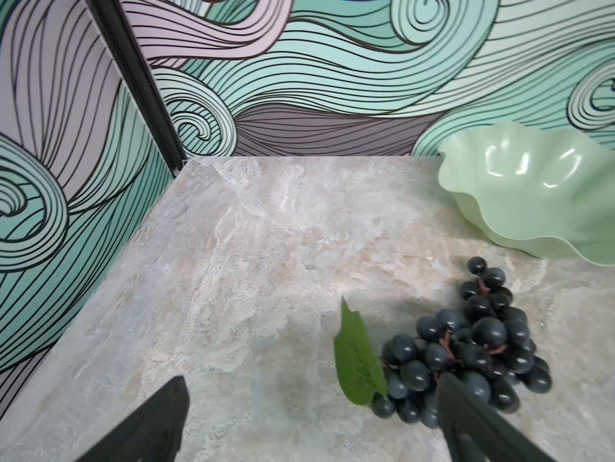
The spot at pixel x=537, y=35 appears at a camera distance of 35.6 centimetres.
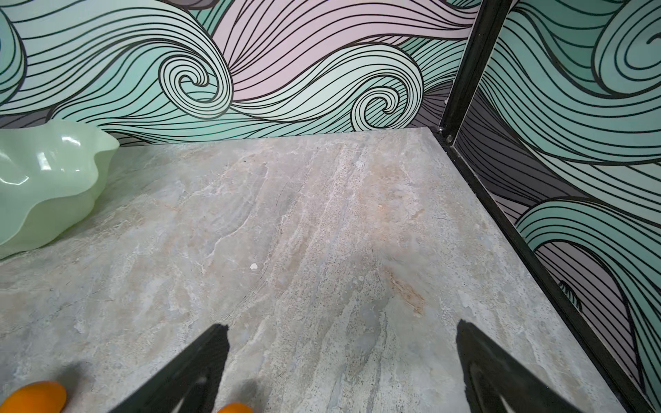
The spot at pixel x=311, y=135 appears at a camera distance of 44.3 centimetres.
